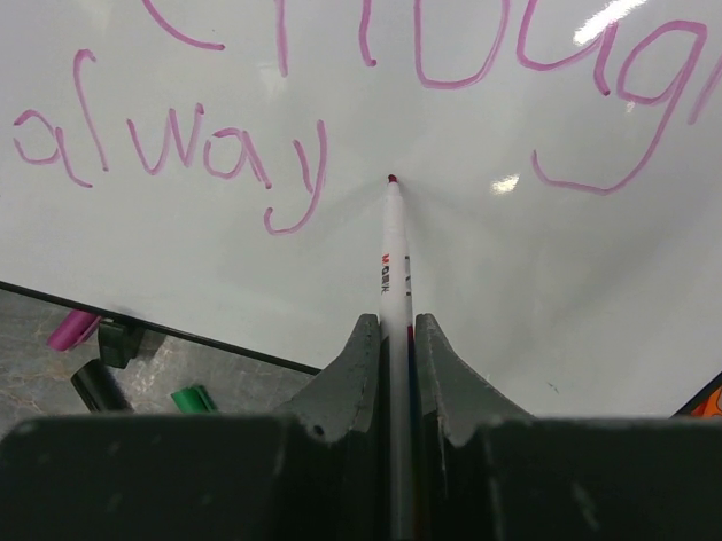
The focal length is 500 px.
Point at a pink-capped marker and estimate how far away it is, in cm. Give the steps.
Position in the image: (78, 326)
Opposite edges: (57, 350), (90, 313)
Size in the image = √((90 − 57)² + (350 − 313)²) = 50 px
Physical size ≈ 2.7 cm
Depth = focal length × physical size ÷ size in the image = 500 × 2.7 ÷ 50 = 27.0 cm
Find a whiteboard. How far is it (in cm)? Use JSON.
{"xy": [629, 139], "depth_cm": 16.8}
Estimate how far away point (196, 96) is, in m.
0.183
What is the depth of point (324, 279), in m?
0.229
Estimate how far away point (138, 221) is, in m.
0.225
